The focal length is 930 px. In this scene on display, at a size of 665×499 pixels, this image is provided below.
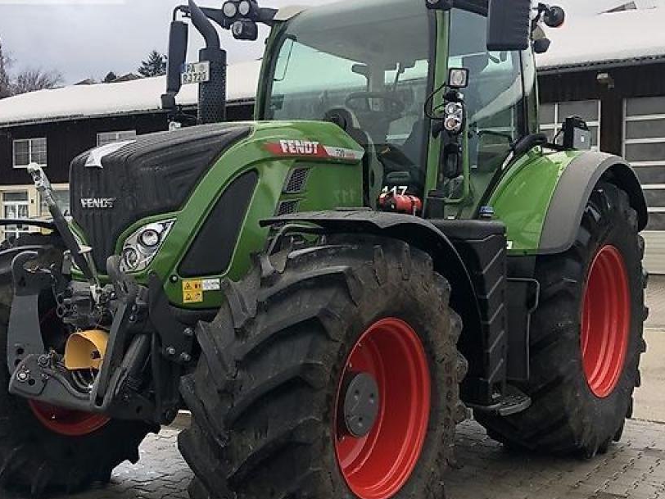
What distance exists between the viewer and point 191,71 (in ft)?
17.2

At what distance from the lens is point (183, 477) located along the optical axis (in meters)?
5.14

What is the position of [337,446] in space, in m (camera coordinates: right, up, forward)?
(0.02, -0.80, 3.76)

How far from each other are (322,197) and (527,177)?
5.39ft

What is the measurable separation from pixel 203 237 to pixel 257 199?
289 mm

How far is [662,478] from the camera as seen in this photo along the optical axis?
526 centimetres

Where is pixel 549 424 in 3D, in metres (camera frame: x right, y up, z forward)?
(1.21, -0.97, 5.20)

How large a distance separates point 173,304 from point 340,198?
1042 millimetres

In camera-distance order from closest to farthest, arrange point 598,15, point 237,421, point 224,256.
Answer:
point 237,421 → point 224,256 → point 598,15

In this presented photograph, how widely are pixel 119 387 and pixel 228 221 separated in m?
0.83

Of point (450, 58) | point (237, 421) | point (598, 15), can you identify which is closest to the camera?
point (237, 421)

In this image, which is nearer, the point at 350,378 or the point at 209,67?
the point at 350,378

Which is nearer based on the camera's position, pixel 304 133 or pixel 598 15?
pixel 304 133

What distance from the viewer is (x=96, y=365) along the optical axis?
3.95 m

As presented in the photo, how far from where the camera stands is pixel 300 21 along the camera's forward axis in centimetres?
543

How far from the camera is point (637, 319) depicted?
20.0 ft

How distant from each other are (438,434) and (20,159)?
98.2ft

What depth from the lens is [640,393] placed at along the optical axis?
7674mm

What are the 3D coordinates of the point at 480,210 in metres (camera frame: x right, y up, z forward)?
(0.81, 0.21, 5.11)

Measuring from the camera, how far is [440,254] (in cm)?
432

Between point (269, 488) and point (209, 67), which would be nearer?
point (269, 488)

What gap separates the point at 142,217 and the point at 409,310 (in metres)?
1.21

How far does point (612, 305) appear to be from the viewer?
20.0 ft
